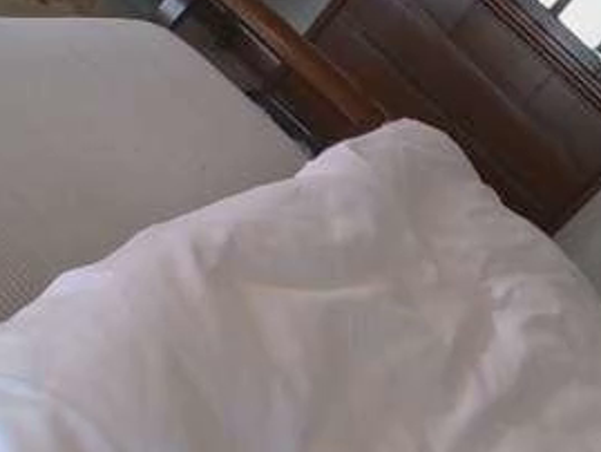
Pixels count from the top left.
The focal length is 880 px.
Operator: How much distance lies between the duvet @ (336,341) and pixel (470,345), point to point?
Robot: Close to 29.1 centimetres.
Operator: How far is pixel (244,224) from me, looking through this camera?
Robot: About 69.2 centimetres from the camera.
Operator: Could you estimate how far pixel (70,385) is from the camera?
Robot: Close to 38.7 centimetres.
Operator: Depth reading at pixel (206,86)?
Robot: Roughly 160.7 centimetres.
